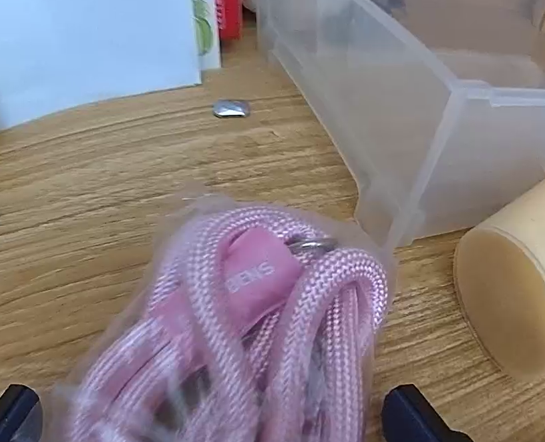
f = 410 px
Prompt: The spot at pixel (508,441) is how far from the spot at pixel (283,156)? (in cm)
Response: The actual distance between the spot at pixel (283,156) and the spot at pixel (508,441) is close to 14.7 centimeters.

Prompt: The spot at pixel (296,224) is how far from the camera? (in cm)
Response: From the viewpoint of this photo, the spot at pixel (296,224) is 12.7 centimeters away.

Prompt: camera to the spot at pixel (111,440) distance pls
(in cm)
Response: Along the camera's viewing axis, the spot at pixel (111,440) is 8.6 centimeters out.

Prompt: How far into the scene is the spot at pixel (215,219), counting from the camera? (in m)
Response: From the lens, the spot at pixel (215,219) is about 0.121 meters away.

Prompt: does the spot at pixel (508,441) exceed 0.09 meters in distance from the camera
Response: Yes

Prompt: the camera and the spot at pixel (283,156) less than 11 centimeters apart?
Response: No

